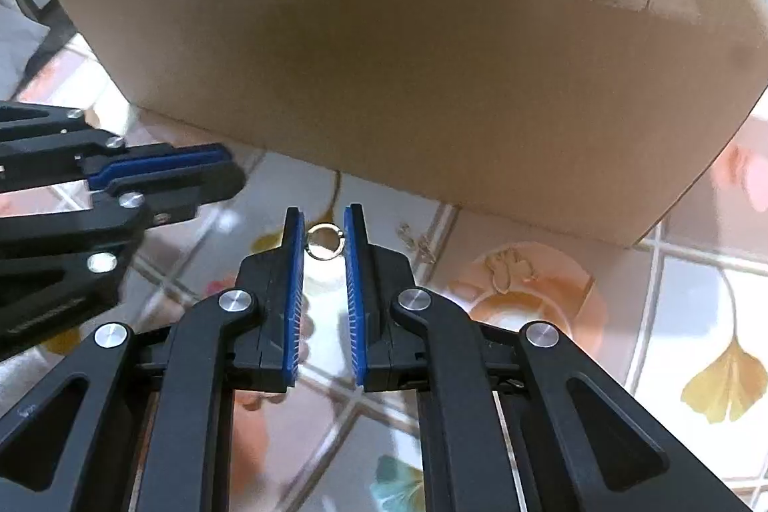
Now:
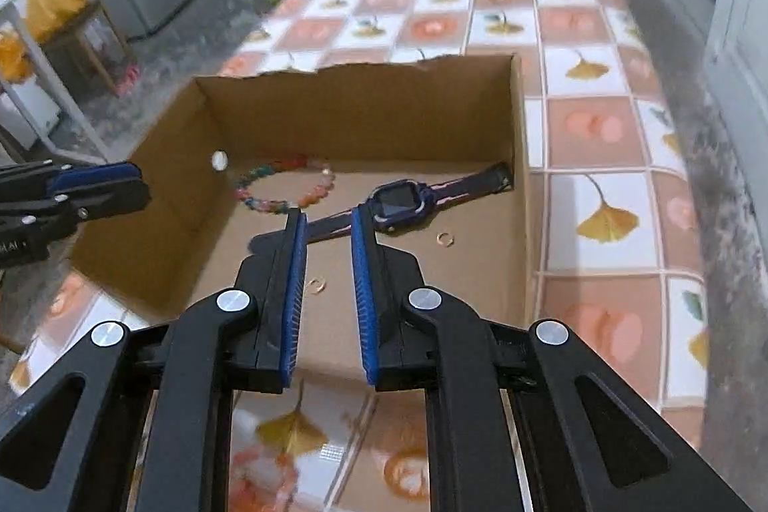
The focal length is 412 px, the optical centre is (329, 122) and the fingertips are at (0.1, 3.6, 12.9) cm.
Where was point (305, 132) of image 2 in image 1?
out of view
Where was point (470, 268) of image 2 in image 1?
[574, 85]
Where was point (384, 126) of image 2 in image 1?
out of view
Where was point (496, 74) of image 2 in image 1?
out of view
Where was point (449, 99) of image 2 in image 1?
out of view
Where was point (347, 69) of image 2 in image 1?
out of view
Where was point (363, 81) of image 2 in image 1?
out of view
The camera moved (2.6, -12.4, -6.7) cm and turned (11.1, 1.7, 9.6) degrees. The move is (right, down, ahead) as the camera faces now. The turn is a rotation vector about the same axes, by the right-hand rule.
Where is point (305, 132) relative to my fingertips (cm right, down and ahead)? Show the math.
Same point in image 1: out of view, so can't triangulate
Estimated depth ≈ 38.6 cm
Right of the camera = (x − centre x) × depth / focal length = (305 − 329) × 38.6 / 412 = -2.2 cm
Down from the camera = (y − centre y) × depth / focal length = (132 − 122) × 38.6 / 412 = 0.9 cm
Offset = (right, down, depth) − fingertips = (-2.2, 0.9, 38.6) − (0.1, 3.6, 12.9) = (-2.3, -2.7, 25.7) cm
Between the fingers? no
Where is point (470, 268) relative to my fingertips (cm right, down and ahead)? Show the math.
Same point in image 1: (574, 85)
Lens distortion: too large to triangulate
Estimated depth ≈ 28.1 cm
Right of the camera ≈ 10.5 cm
Down from the camera ≈ 10.9 cm
Offset = (right, down, depth) − fingertips = (10.5, 10.9, 28.1) − (0.1, 3.6, 12.9) = (10.4, 7.3, 15.2) cm
Between the fingers? no
